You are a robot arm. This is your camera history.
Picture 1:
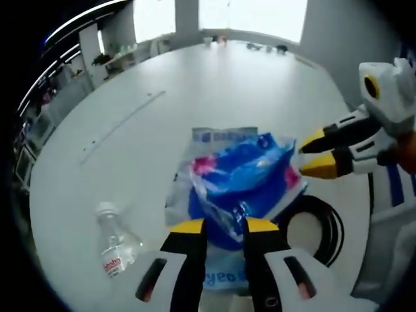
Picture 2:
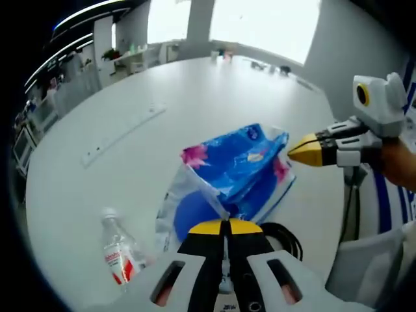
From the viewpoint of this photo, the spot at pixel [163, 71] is 0.649 m away.
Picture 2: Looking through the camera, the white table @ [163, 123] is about 0.336 m away.
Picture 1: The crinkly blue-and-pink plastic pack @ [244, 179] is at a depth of 0.141 m.
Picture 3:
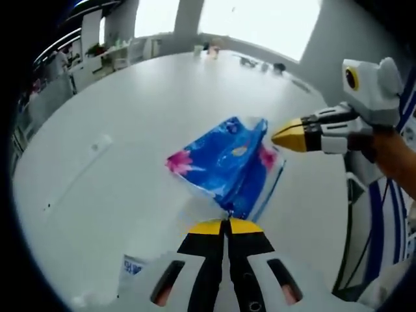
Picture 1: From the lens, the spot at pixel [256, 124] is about 0.248 m away.
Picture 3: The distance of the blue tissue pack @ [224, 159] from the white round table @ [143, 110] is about 0.294 m.
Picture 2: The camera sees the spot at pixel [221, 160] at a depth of 0.157 m.
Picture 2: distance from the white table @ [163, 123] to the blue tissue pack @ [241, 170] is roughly 0.280 m
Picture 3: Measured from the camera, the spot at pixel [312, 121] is 0.145 m away.
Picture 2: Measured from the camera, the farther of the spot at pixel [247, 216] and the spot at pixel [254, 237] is the spot at pixel [247, 216].
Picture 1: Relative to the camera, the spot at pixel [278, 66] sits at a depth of 0.535 m.
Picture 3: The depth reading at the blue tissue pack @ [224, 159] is 0.150 m.
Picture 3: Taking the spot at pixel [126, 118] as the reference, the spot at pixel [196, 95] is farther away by 0.107 m.
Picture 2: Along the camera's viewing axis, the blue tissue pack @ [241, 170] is 0.150 m out.
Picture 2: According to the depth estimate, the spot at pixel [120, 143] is 0.274 m from the camera.
